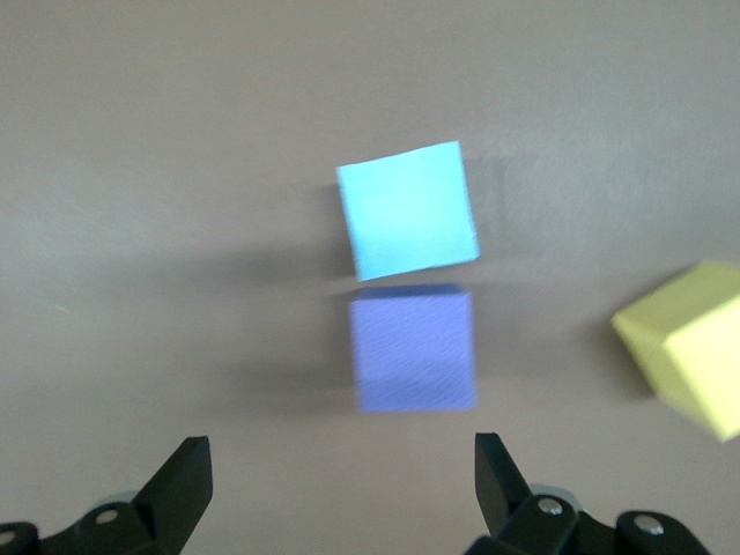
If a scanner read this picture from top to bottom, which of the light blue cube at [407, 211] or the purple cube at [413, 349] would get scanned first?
the light blue cube
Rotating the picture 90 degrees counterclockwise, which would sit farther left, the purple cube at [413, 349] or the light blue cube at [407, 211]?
the light blue cube
